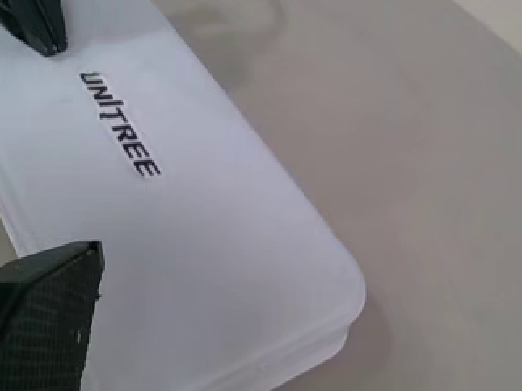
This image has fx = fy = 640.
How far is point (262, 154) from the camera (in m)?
0.203
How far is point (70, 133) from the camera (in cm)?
19.8
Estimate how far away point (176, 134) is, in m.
0.204
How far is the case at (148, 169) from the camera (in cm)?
19.6
